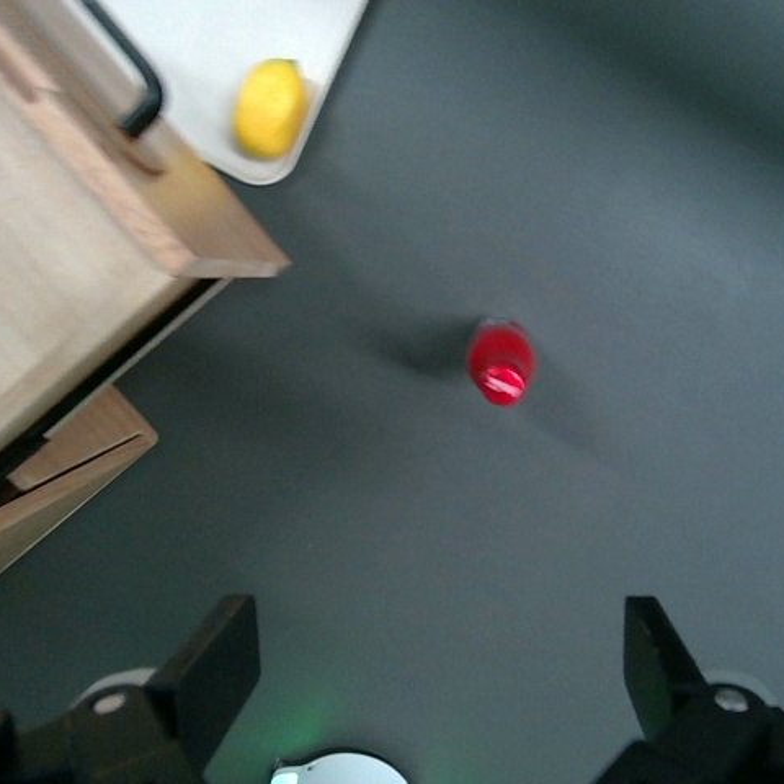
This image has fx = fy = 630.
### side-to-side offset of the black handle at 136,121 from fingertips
left 149 millimeters

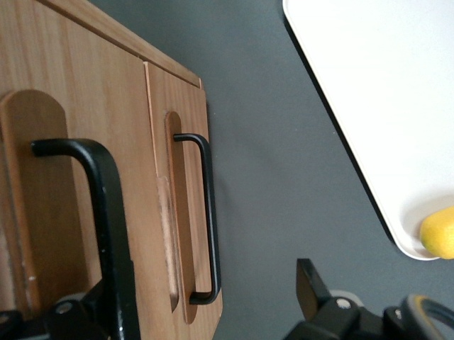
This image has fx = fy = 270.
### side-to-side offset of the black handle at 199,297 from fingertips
left 21 millimeters

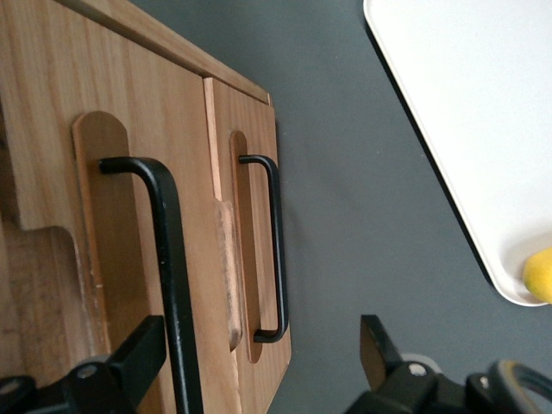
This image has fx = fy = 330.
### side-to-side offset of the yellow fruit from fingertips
right 255 millimeters

